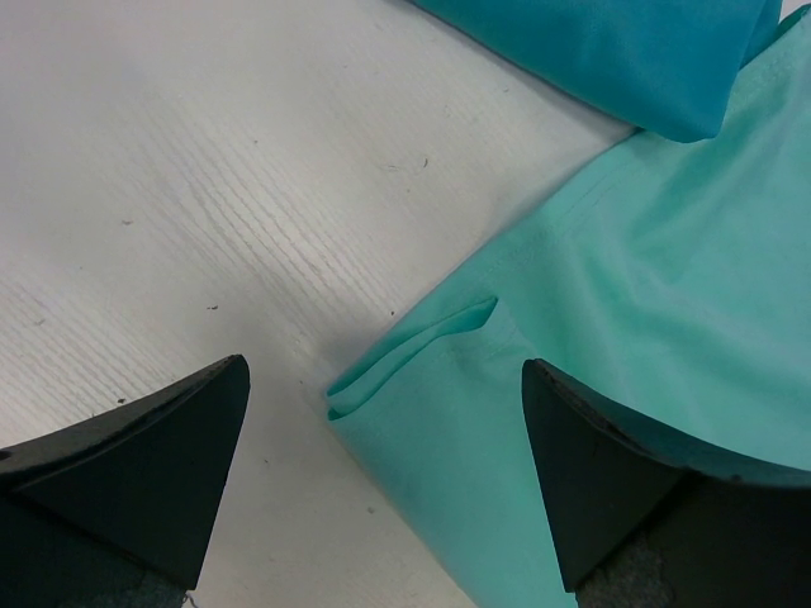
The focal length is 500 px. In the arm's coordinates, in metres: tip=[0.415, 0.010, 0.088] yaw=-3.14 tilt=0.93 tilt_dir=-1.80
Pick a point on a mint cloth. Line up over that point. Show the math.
Mint cloth: pixel (657, 279)
Spot straight below the gripper: (344, 349)
Error right in the image ≈ 0.165 m
Error up in the image ≈ 0.036 m
Image right, in the arm's axes = (cos(yaw), sin(yaw)) = (cos(-3.14), sin(-3.14)) = (-1.000, -0.002)
Image up, in the arm's axes = (-sin(yaw), cos(yaw)) = (0.002, -1.000)
Move = error right × image right + error up × image up = 0.165 × (-1.000, -0.002) + 0.036 × (0.002, -1.000) = (-0.165, -0.036) m
New position = tip + move = (0.415, 0.010) + (-0.165, -0.036) = (0.250, -0.026) m
Distance to move = √((-0.165)² + (-0.036)²) = 0.169 m
Already lined up (within 0.02 m)? 0.169 ≥ 0.02, so no
